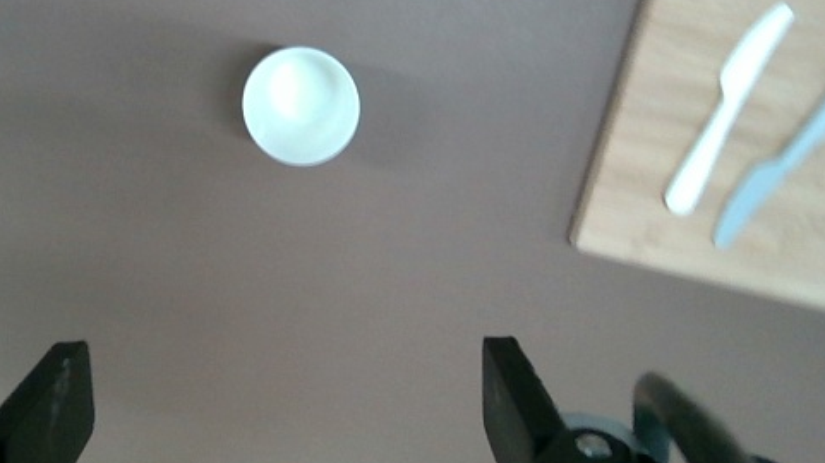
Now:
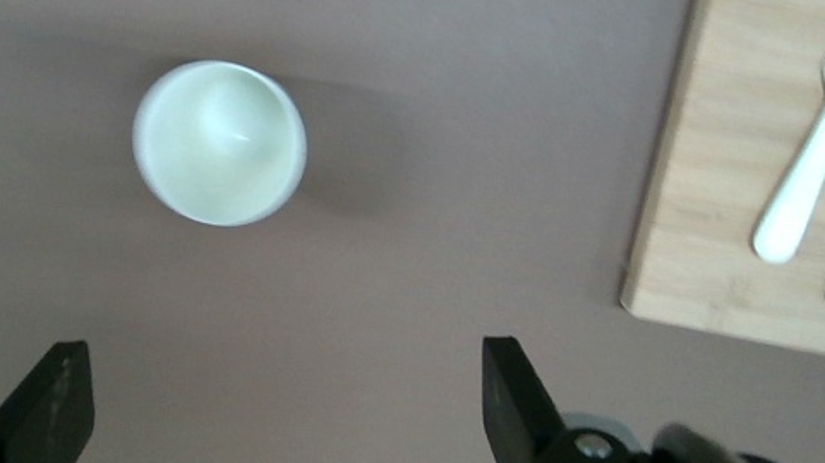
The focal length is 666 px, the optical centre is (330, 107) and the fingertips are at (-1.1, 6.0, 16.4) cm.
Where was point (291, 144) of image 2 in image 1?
[350, 109]
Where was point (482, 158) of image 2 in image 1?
[477, 128]
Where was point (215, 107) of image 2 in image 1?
[290, 81]
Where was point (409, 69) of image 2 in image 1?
[429, 60]
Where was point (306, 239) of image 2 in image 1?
[347, 181]
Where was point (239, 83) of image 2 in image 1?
[315, 64]
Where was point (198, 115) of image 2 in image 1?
[284, 87]
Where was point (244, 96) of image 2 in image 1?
[317, 74]
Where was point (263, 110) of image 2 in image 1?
[330, 85]
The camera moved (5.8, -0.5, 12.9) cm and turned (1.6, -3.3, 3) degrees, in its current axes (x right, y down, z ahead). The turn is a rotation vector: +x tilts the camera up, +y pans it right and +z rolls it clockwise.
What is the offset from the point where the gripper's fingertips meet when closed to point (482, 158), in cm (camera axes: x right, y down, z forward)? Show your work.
In image 1: (477, 128)
Lens distortion: small
With the camera's turn undone = (477, 128) rotated by (-1.6, 3.3, -3) degrees = (519, 138)
Parallax in x = 519 − 482 = 37 px
Pixels from centre = 519 − 330 = 189 px
Depth = (focal length × move right − pixels from centre × move ahead) / parallax = (666 × 5.8 − 189 × 12.9) / 37 = (3862.8 − 2438.1) / 37 = 1424.7 / 37 = 38.5 cm
Right of the camera = (x − centre x) × depth / focal length = (482 − 330) × 38.5 / 666 = 8.8 cm
Down from the camera = (y − centre y) × depth / focal length = (158 − 107) × 38.5 / 666 = 2.9 cm
From the fingertips = (right, down, depth) − fingertips = (8.8, 2.9, 38.5) − (-1.1, 6.0, 16.4) = (9.9, -3.1, 22.1) cm
Between the fingers? no
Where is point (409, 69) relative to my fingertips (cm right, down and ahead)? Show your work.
In image 1: (429, 60)
Lens distortion: small
With the camera's turn undone = (429, 60) rotated by (-1.6, 3.3, -3) degrees = (466, 72)
Parallax in x = 466 − 409 = 57 px
Pixels from centre = 466 − 330 = 136 px
Depth = (focal length × move right − pixels from centre × move ahead) / parallax = (666 × 5.8 − 136 × 12.9) / 57 = (3862.8 − 1754.4) / 57 = 2108.4 / 57 = 37.0 cm
Right of the camera = (x − centre x) × depth / focal length = (409 − 330) × 37.0 / 666 = 4.4 cm
Down from the camera = (y − centre y) × depth / focal length = (69 − 107) × 37.0 / 666 = -2.1 cm
From the fingertips = (right, down, depth) − fingertips = (4.4, -2.1, 37.0) − (-1.1, 6.0, 16.4) = (5.5, -8.1, 20.6) cm
Between the fingers? no
